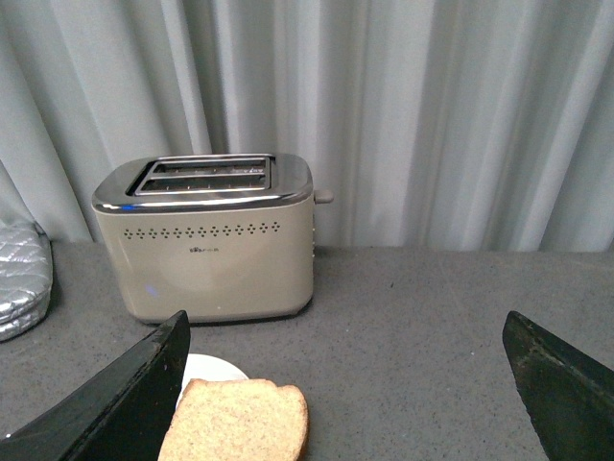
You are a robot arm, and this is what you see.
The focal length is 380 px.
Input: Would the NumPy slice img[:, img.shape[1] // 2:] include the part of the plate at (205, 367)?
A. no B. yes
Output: A.
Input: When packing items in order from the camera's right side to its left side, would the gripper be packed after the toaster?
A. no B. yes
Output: A.
